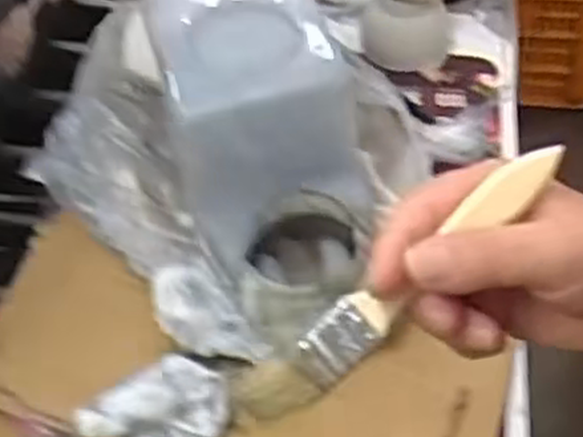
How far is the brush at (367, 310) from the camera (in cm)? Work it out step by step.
Edge pixels: (238, 415), (565, 151)
Physical size across the line of sight ≈ 15.4 cm
Size in pixels = √((565 − 238)² + (415 − 151)²) = 420 px
Focal length ≈ 870 px
Distance = focal length × physical size ÷ size in pixels = 870 × 15.4 ÷ 420 = 31.9 cm
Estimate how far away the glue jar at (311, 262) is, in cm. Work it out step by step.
Edge pixels: (248, 326), (359, 221)
Physical size across the line of sight ≈ 8.7 cm
Size in pixels = √((359 − 248)² + (326 − 221)²) = 153 px
Distance = focal length × physical size ÷ size in pixels = 870 × 8.7 ÷ 153 = 49.5 cm
